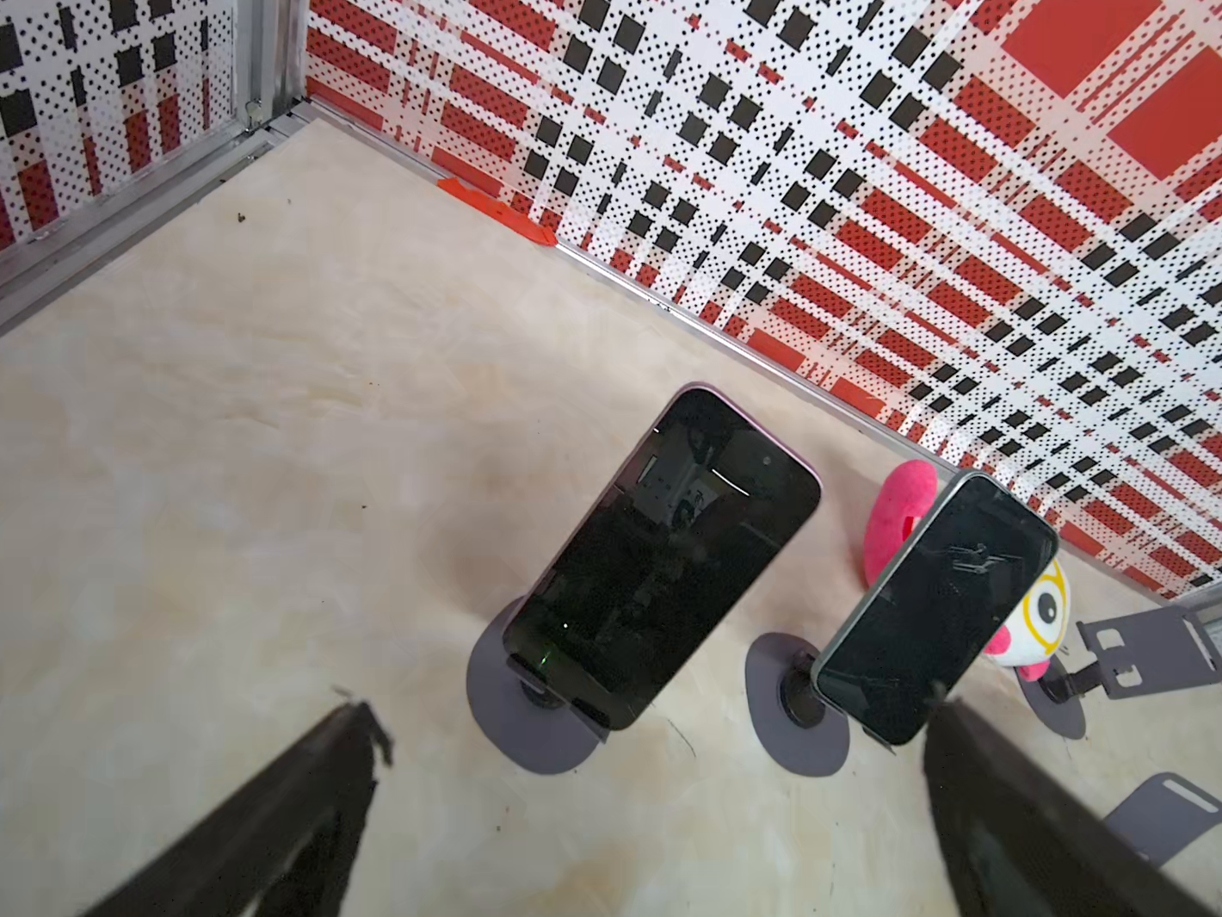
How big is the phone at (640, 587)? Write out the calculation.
Physical size ≈ 14.7 cm
Endpoints: (557, 696), (762, 429)
Apparent size = √((762 − 557)² + (696 − 429)²) = 337 px
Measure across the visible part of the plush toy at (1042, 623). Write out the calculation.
Physical size ≈ 7.4 cm
Endpoints: (1010, 666), (1067, 590)
Apparent size = √((1067 − 1010)² + (666 − 590)²) = 95 px
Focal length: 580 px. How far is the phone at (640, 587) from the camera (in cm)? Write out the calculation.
Depth = focal length × physical size ÷ apparent size = 580 × 14.7 ÷ 337 = 25.3 cm
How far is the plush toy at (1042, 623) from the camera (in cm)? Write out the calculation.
Depth = focal length × physical size ÷ apparent size = 580 × 7.4 ÷ 95 = 45.2 cm
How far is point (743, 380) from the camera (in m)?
0.57
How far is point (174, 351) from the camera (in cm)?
31.9
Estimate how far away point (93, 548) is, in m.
0.26
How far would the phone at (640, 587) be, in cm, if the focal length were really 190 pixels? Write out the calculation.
Depth = focal length × physical size ÷ apparent size = 190 × 14.7 ÷ 337 = 8.3 cm
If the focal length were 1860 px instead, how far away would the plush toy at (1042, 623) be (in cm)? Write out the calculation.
Depth = focal length × physical size ÷ apparent size = 1860 × 7.4 ÷ 95 = 144.9 cm
